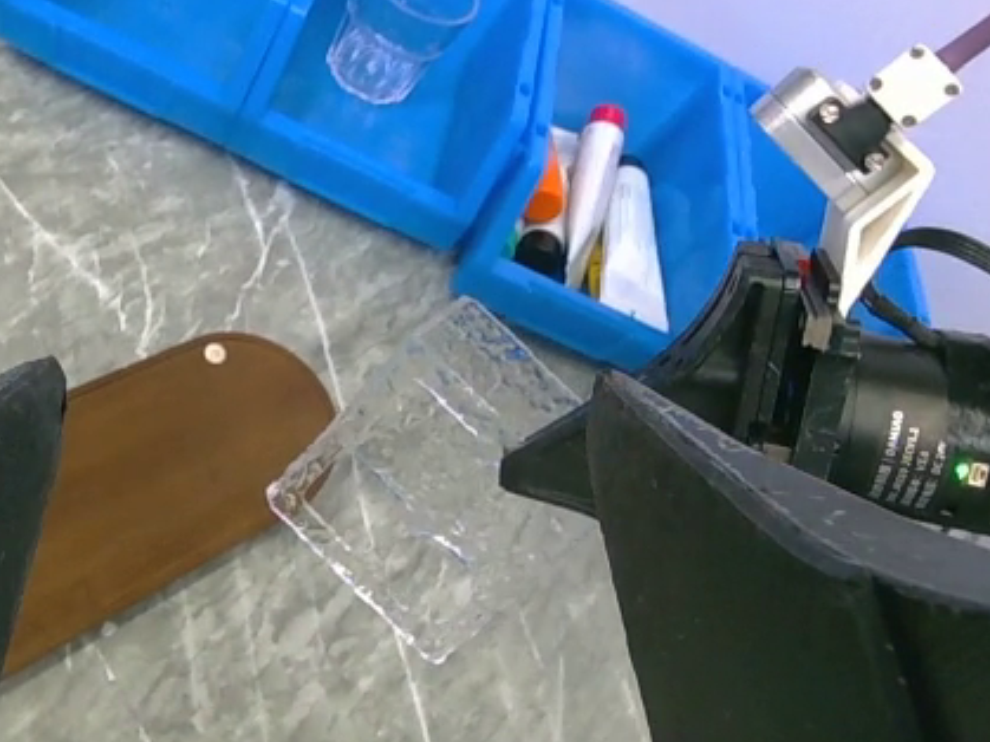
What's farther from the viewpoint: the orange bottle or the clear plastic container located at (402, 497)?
The orange bottle

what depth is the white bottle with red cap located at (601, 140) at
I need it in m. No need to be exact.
Roughly 0.66 m

